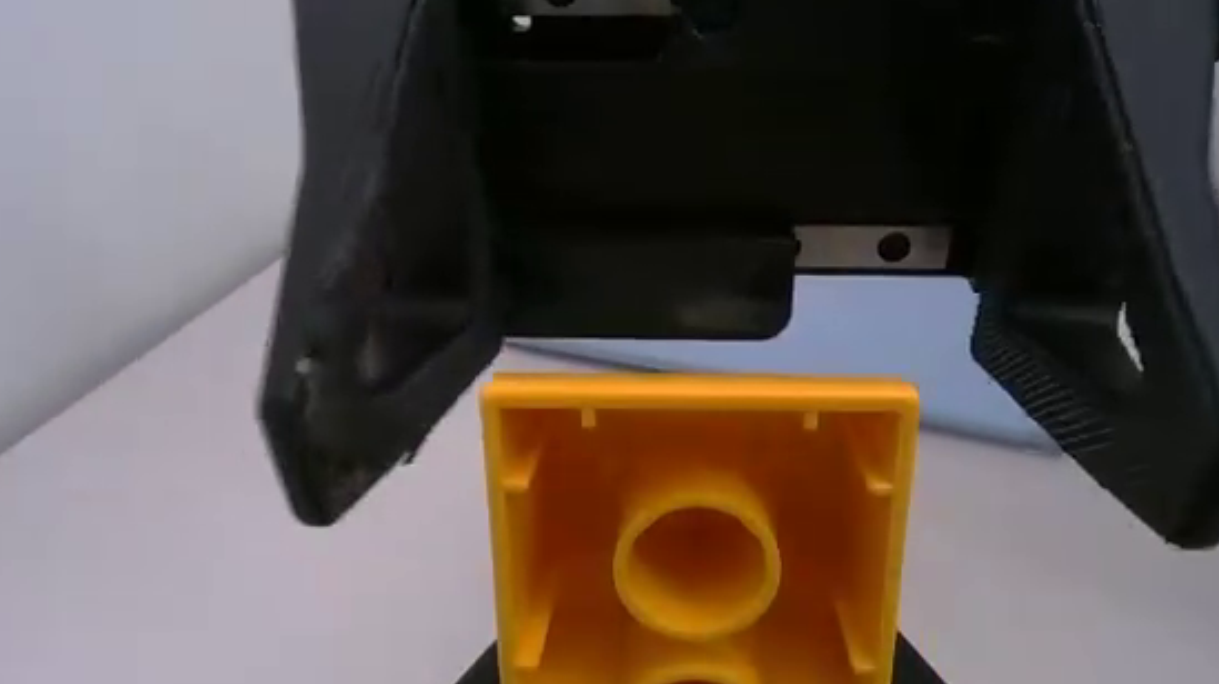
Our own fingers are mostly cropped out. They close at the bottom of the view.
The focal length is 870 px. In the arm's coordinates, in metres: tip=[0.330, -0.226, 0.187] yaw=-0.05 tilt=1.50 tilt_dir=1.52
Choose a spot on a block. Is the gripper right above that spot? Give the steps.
Block: at (696, 611)
Where the gripper would land: below the picture
Gap right in the picture ≈ 0.000 m
Gap up in the picture ≈ -0.015 m (measured parallel to the ground, though from here the point appears above the landing spot)
Picture right, in the arm's axes = (cos(yaw), sin(yaw)) = (cos(-0.05), sin(-0.05)) = (0.999, -0.050)
Picture up, in the arm's axes = (-sin(yaw), cos(yaw)) = (0.050, 0.999)
Move = gap right * picture right + gap up * picture up = 0.000 * (0.999, -0.050) + (-0.015) * (0.050, 0.999) = (-0.001, -0.015) m
Target = tip + move = (0.330, -0.226) + (-0.001, -0.015) = (0.329, -0.241) m
Distance to move = sqrt((-0.001)^2 + (-0.015)^2) = 0.015 m
Lined up (within 0.02 m)? 0.015 < 0.02, so yes
